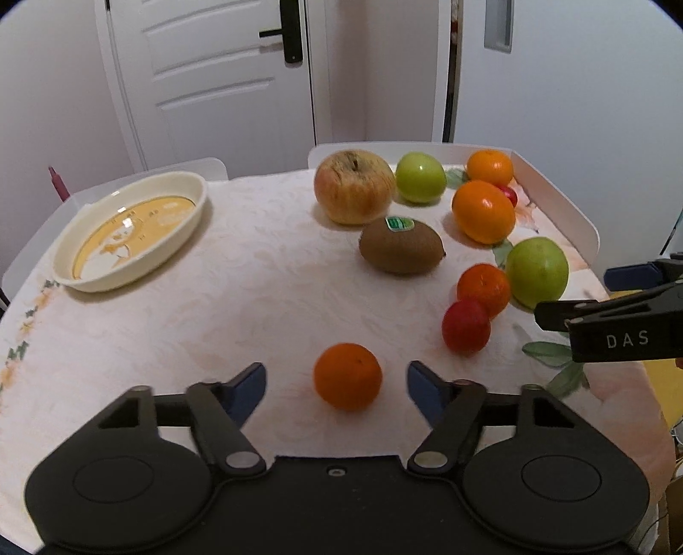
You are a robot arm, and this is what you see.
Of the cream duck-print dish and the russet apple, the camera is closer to the russet apple.
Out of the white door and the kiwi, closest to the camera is the kiwi.
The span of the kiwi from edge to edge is 43 mm.
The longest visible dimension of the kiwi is 66 mm.
